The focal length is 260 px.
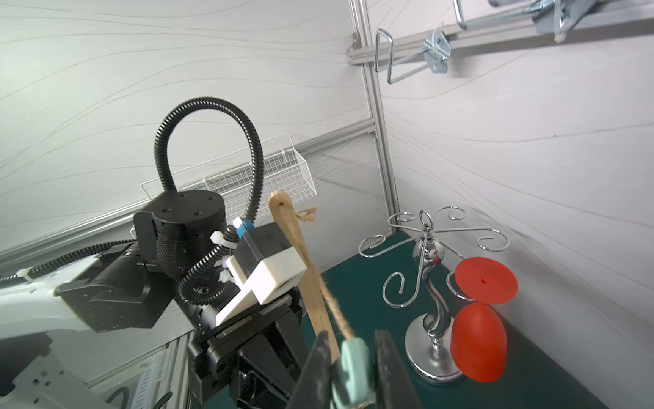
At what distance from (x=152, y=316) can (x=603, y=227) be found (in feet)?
1.81

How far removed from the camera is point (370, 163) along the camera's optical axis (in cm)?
82.3

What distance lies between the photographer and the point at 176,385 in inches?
26.77

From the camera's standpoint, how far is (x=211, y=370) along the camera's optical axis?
206 millimetres

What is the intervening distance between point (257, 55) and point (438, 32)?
0.43m

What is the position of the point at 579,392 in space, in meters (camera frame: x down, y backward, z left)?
(0.325, -0.434, -0.467)

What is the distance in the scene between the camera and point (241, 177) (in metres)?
0.69

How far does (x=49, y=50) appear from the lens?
1.690ft

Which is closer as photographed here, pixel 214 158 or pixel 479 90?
pixel 479 90

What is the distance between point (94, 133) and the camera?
22.67 inches

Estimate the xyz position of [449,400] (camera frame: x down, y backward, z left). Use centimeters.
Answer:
(36.1, -48.7, -24.3)

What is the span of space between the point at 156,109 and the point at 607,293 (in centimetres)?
88.5

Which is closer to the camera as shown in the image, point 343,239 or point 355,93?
point 355,93

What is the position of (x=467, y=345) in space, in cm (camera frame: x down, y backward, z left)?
(20.3, -37.7, -21.7)

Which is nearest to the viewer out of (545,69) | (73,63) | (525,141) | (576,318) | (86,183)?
(545,69)

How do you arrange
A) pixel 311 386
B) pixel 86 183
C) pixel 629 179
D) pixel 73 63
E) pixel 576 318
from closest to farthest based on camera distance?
1. pixel 311 386
2. pixel 629 179
3. pixel 576 318
4. pixel 73 63
5. pixel 86 183

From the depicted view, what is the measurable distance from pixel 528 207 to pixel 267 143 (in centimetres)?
59.9

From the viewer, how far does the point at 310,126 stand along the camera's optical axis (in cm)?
72.0

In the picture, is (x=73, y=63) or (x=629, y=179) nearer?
(x=629, y=179)

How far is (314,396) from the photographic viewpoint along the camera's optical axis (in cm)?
6.9

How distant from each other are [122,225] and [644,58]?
918mm

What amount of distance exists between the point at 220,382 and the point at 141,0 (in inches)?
25.85

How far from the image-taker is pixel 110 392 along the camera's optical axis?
2.376 ft
